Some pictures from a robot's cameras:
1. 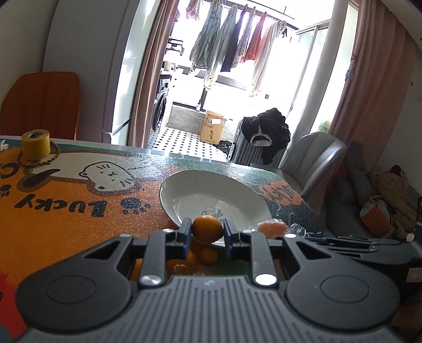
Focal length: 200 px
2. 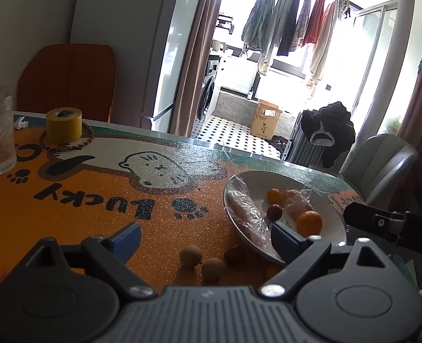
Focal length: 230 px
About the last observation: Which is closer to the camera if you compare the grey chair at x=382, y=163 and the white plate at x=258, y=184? the white plate
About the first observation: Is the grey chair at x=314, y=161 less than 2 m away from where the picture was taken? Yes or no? yes
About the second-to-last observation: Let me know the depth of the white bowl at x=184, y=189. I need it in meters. 0.38 m
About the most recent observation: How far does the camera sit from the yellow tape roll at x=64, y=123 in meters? 0.35 m
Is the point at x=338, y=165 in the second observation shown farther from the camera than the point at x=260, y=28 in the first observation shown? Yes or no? no
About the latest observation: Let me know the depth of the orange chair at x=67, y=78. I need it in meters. 0.75 m
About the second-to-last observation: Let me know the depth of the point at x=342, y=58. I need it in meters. 1.16 m
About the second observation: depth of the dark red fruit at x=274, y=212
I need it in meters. 0.33 m
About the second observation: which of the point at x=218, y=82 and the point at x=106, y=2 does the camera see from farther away the point at x=218, y=82
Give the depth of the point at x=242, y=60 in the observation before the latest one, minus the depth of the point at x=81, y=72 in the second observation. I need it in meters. 1.29 m
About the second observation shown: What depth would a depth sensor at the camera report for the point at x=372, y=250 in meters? 0.07 m
